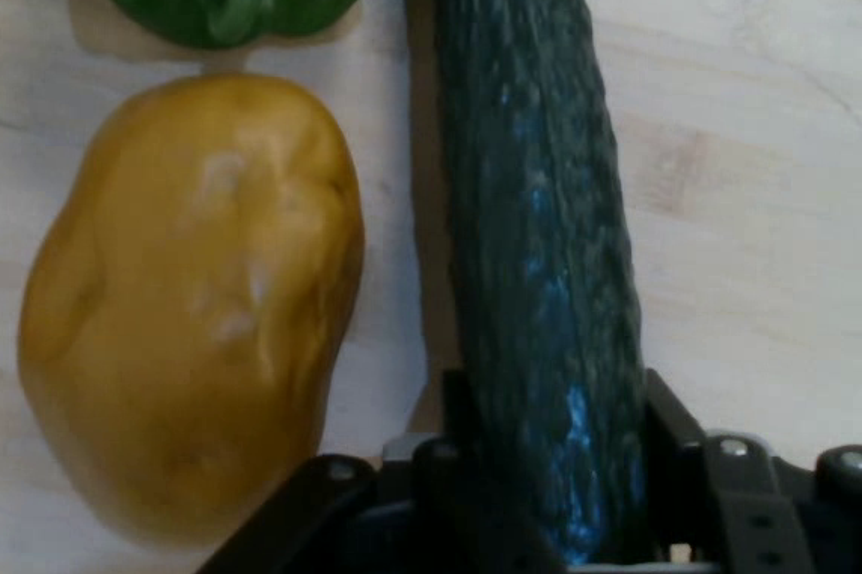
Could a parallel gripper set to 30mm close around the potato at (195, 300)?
no
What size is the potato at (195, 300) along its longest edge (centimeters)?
10.1cm or so.
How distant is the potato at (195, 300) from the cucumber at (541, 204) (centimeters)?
About 6.1cm, straight-line.
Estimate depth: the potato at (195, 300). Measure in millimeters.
Its depth is about 156mm.
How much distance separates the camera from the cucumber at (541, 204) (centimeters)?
It's about 15.4cm away.
